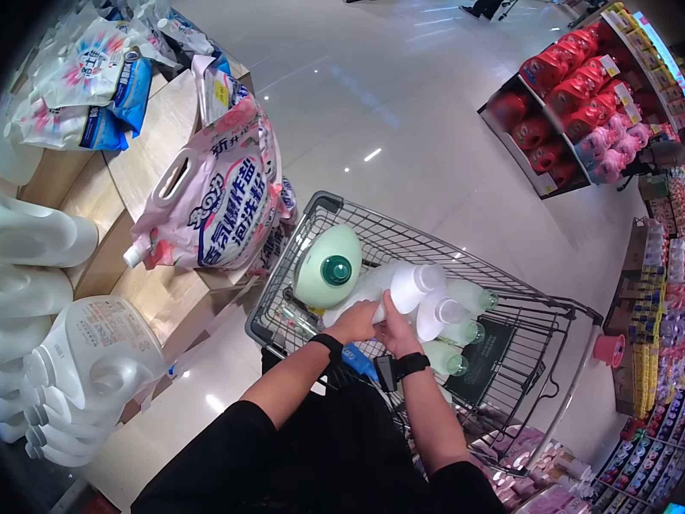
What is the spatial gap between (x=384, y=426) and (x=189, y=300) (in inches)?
24.28

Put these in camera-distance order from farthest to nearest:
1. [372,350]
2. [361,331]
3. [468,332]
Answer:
[372,350] > [468,332] > [361,331]

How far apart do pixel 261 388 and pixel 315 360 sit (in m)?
0.106

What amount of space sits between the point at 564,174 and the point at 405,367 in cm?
190.4

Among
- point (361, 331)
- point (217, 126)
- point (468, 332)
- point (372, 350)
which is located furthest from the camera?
point (372, 350)

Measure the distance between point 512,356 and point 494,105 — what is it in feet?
5.540

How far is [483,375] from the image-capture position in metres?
0.644

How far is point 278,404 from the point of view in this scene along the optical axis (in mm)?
311

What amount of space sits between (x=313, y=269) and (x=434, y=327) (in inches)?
12.59

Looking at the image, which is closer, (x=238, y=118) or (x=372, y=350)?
(x=238, y=118)

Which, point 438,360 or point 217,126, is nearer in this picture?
point 217,126

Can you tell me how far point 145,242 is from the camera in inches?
13.23

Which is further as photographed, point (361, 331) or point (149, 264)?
point (361, 331)

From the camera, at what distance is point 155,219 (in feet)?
1.115

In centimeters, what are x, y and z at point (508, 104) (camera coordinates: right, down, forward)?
(107.9, -104.7, 128.2)

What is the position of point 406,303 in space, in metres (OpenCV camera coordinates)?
(0.137, 0.100, 0.553)

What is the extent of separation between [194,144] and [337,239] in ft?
1.177

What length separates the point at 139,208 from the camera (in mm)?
347

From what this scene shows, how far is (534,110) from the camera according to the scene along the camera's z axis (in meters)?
1.192

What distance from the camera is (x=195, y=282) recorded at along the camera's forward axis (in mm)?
497

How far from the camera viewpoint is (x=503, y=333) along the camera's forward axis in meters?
0.661

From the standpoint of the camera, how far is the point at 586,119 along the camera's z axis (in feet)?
3.048

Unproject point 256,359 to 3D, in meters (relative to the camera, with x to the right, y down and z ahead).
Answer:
(-0.467, 0.537, 1.273)
